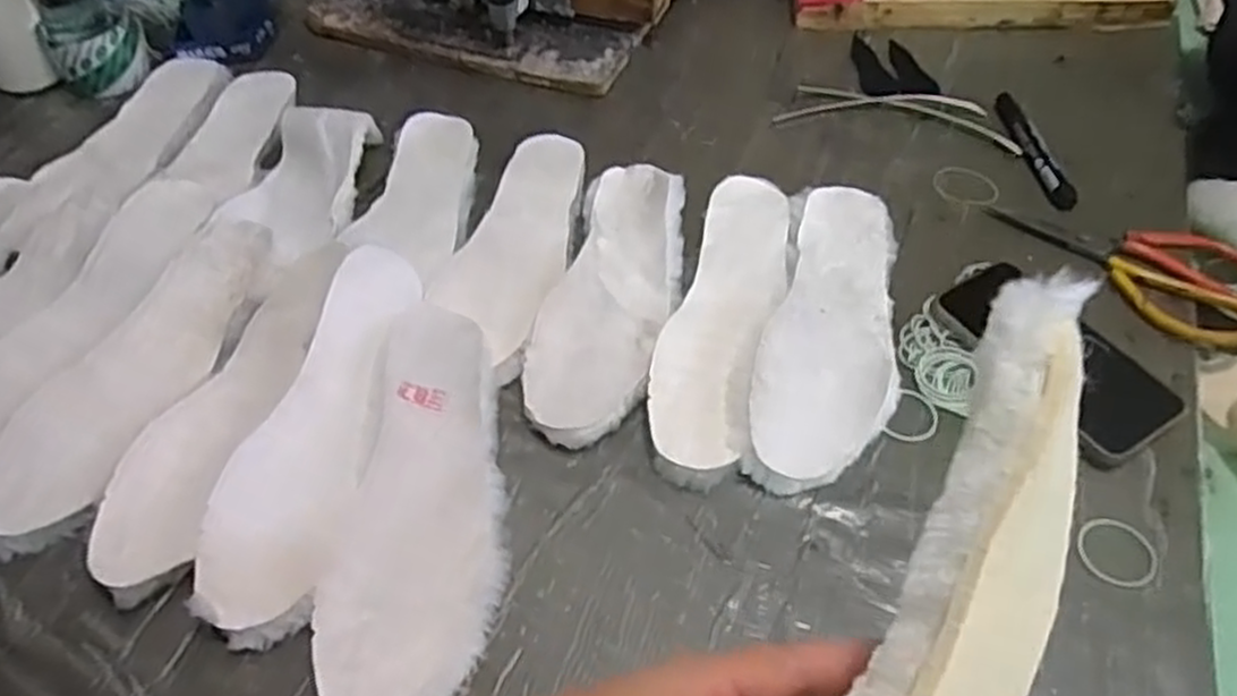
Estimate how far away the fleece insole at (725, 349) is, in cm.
60.3
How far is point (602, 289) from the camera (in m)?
0.620
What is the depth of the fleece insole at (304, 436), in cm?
53.8
